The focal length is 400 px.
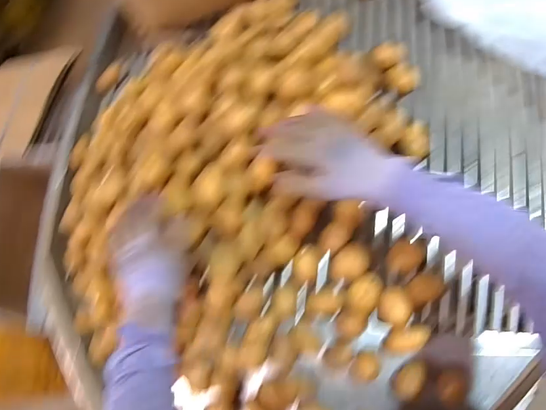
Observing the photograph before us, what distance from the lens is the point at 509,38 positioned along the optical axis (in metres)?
0.598

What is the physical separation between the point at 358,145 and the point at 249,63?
0.294 meters

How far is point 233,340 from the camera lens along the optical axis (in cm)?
62.0

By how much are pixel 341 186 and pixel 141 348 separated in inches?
10.97

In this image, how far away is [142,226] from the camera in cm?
48.8

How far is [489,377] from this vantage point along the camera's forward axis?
1.650 feet

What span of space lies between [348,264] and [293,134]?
0.709 feet

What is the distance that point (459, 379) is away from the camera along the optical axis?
0.511 meters

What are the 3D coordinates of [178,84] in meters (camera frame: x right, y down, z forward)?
(-0.161, -0.204, 0.649)

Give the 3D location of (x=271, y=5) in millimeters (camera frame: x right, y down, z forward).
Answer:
(-9, -395, 728)

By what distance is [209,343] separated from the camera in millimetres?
585

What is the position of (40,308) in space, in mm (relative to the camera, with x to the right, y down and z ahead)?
(-481, 199, 705)

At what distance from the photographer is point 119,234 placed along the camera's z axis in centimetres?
50.0

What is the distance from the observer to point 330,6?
0.744 meters

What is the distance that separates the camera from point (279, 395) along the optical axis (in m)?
0.559

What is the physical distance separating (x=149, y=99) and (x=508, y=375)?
73.7cm
